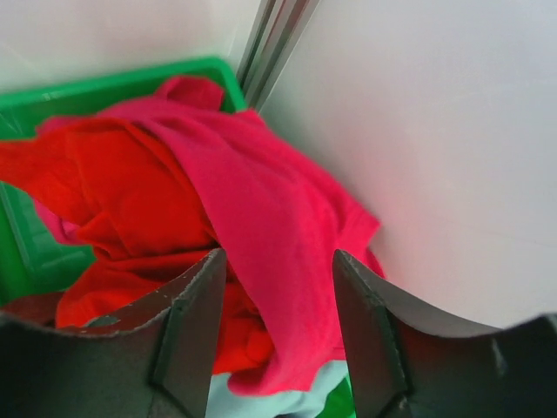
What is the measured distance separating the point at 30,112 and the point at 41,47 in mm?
60

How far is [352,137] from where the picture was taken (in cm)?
26.4

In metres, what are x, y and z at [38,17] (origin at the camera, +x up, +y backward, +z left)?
(0.131, -0.226, 0.163)

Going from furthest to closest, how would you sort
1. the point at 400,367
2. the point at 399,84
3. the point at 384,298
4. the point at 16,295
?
the point at 16,295, the point at 399,84, the point at 384,298, the point at 400,367

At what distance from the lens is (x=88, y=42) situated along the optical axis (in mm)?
262

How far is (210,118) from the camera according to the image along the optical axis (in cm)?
24.3

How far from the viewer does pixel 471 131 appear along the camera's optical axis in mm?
170

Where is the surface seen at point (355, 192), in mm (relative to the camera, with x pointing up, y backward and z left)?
(17, -282, -61)

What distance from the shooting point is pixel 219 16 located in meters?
0.281

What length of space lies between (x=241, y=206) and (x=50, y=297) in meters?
0.150

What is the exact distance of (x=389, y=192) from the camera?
0.795 ft

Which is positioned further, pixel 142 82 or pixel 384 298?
pixel 142 82

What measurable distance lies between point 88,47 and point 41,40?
3.1cm

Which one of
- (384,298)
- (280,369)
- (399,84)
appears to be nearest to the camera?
(384,298)

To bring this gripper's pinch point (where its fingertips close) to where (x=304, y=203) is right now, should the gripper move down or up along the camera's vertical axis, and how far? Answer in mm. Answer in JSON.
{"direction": "up", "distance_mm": 25}

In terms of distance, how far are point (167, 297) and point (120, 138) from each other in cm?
15.0

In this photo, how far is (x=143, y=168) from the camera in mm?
211

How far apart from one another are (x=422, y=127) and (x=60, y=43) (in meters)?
0.267

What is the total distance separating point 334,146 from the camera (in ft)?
0.953

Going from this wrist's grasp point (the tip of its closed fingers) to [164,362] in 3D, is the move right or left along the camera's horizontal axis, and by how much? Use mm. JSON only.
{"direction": "left", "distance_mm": 24}

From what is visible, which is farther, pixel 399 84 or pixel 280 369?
pixel 399 84

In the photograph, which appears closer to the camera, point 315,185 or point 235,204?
point 235,204

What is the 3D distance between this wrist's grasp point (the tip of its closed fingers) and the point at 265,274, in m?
0.049

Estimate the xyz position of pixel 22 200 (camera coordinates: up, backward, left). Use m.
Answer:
(0.011, -0.306, 0.236)

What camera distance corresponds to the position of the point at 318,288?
0.206 metres

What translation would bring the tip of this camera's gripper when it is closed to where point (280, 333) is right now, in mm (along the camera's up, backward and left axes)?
(-46, -35, -1)

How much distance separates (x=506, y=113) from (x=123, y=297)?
21.6 centimetres
